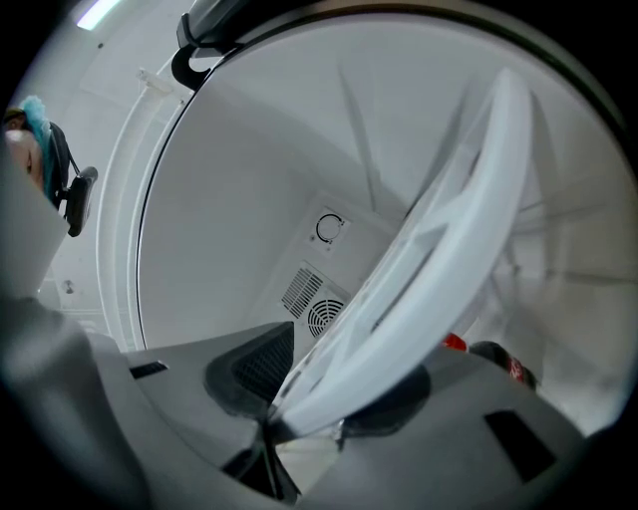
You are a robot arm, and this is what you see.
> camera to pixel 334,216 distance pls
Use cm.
22.7
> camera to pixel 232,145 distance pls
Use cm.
10.1
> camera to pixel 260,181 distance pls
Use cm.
14.5
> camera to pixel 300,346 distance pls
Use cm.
25.1
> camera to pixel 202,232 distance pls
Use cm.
12.4
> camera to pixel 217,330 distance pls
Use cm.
21.5
